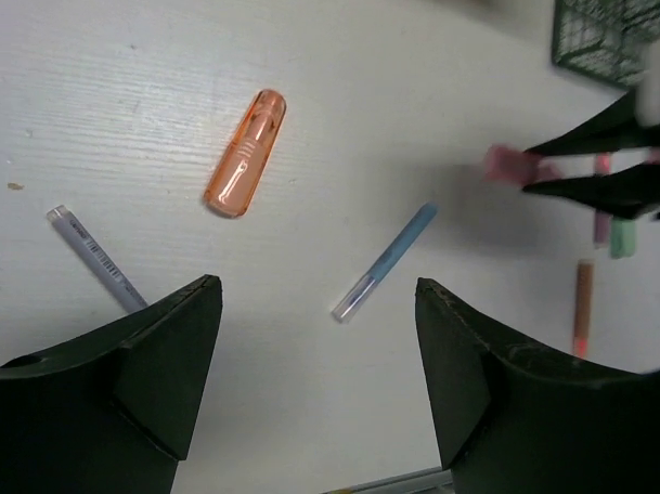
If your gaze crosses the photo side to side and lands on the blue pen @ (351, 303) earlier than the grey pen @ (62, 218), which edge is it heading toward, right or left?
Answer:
left
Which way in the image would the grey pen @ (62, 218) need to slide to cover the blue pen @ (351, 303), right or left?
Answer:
right
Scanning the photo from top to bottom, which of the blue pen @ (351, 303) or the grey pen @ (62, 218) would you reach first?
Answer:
the grey pen
